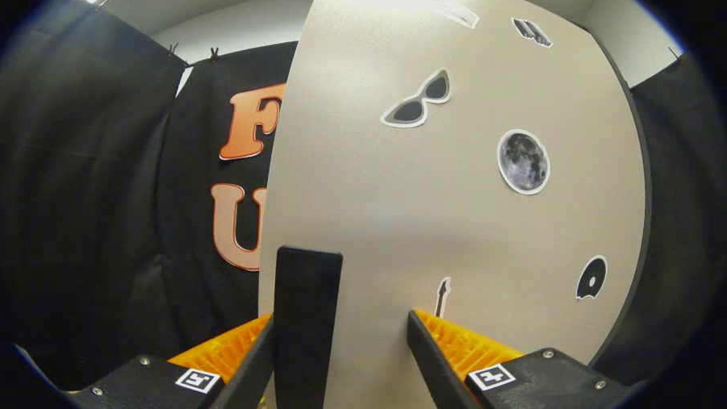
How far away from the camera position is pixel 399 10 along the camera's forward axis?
159 mm

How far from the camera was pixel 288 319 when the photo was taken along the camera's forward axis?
0.119 meters

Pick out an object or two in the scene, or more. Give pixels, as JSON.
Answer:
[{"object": "shoe cabinet door", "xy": [470, 229]}]

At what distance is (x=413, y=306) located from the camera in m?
0.147

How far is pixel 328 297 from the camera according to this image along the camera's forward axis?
122 mm
